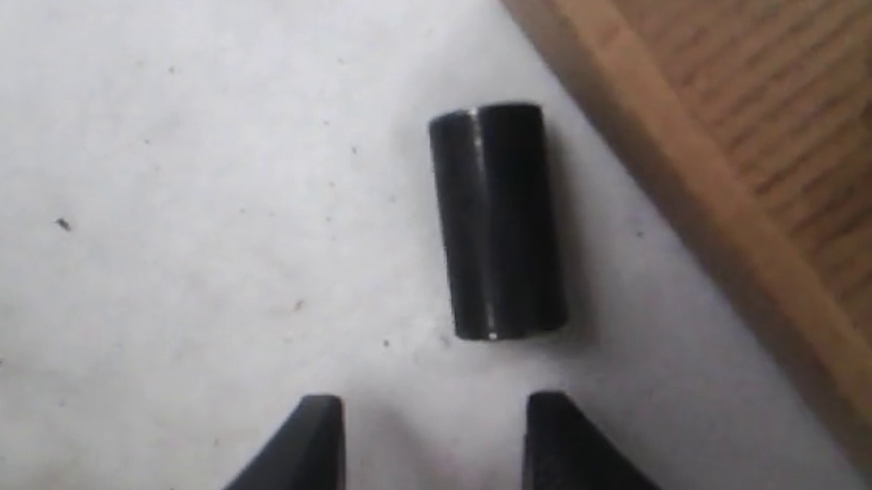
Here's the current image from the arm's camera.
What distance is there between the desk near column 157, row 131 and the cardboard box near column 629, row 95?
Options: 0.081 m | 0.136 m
0.081 m
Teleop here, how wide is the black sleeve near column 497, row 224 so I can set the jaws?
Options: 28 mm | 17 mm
17 mm
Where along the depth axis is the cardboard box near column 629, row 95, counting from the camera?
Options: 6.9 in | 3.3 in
3.3 in
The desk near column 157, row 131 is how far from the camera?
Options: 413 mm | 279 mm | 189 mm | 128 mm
128 mm
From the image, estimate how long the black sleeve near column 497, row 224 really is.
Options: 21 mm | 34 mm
34 mm
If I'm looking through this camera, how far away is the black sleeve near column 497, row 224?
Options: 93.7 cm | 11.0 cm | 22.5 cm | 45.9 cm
11.0 cm
